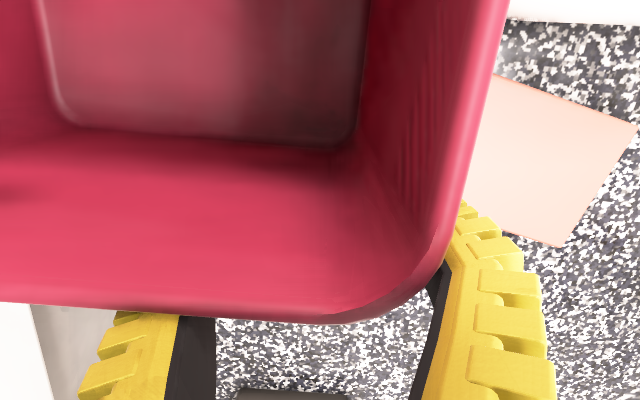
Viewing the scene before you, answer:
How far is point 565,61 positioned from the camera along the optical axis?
1.063ft

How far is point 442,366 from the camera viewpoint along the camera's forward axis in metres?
0.064

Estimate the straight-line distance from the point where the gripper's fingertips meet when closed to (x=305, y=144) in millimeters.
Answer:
146

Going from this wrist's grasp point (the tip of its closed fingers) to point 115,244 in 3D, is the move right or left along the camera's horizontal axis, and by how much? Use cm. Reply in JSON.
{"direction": "left", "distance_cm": 6.1}

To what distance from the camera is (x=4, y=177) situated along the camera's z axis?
160mm

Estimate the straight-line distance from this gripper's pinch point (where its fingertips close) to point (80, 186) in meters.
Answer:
0.108

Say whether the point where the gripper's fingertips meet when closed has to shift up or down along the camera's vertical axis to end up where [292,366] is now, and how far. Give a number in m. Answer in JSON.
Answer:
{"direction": "down", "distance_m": 0.198}

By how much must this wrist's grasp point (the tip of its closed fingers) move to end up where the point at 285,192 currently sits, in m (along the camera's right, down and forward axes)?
(-0.012, -0.025, 0.033)

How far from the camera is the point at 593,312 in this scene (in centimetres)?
42.5

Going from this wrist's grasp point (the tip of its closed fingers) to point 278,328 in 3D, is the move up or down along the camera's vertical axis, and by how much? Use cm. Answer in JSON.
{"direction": "down", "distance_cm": 14.0}

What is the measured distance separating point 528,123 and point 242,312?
314 mm

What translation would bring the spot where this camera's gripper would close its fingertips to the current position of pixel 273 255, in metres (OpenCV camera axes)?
(-0.010, -0.003, -0.023)

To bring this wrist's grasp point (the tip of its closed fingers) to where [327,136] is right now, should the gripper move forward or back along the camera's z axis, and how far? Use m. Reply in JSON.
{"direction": "forward", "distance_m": 0.130}

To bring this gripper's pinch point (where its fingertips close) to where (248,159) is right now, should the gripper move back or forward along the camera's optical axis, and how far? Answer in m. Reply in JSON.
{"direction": "forward", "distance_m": 0.084}

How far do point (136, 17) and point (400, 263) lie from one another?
0.252m

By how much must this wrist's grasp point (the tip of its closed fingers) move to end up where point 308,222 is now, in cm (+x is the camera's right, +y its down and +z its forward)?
(0.0, -1.2, 0.3)

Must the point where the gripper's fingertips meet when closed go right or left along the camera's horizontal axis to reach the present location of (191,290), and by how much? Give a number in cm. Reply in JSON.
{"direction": "left", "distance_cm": 3.0}

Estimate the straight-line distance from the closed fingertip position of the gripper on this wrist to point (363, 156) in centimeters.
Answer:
7.8

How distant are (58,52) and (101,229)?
0.204 meters

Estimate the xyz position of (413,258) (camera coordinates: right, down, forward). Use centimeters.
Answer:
(2.4, 1.5, 8.9)
